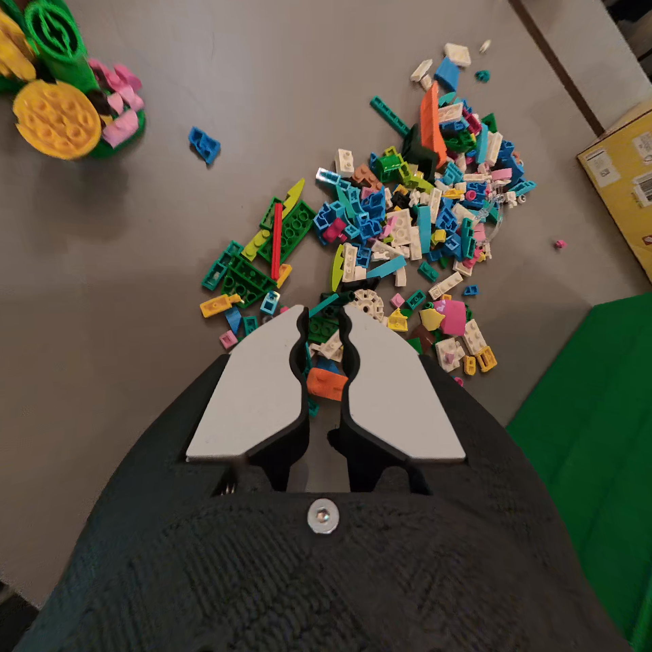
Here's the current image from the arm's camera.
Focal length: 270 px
What distance separates the orange brick @ (325, 384) from the green plate @ (323, 328)?
3.5 cm
How far does the green plate @ (323, 328) lie from the point of view of this shot?
17.4 cm
Estimate depth: point (317, 392).
16.5 cm
How far is the orange brick @ (325, 384) from me, looking through this camera?
16.7 cm
closest to cam between point (578, 537) and point (246, 454)?
point (246, 454)
what is distance of point (271, 572) to the camera
4.3 cm
